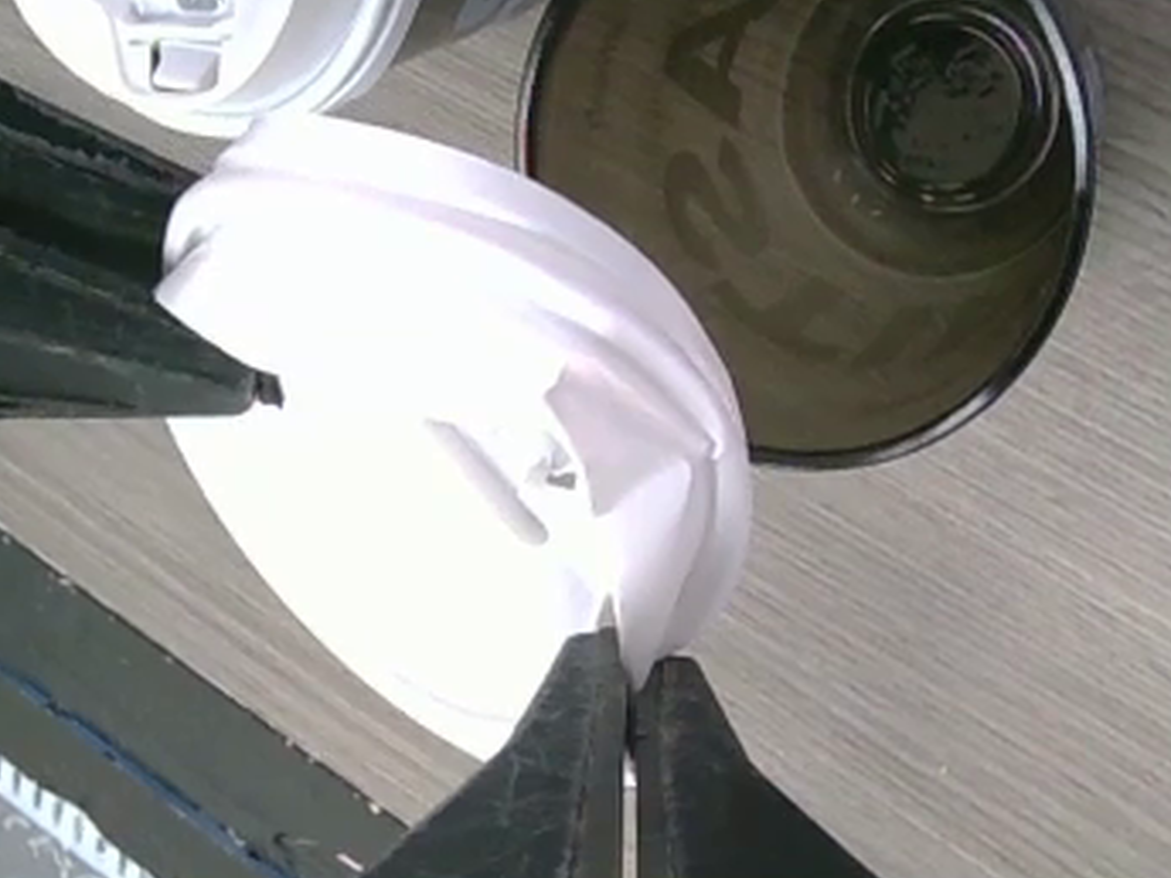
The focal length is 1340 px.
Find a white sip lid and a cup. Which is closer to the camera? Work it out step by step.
White sip lid: at (495, 467), depth ≈ 14.2 cm
Cup: at (805, 79), depth ≈ 27.3 cm
Comparison: 14.2 < 27.3
Closer: white sip lid
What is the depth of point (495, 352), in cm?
11.7
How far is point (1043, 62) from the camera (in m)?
0.26
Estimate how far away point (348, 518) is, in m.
0.16
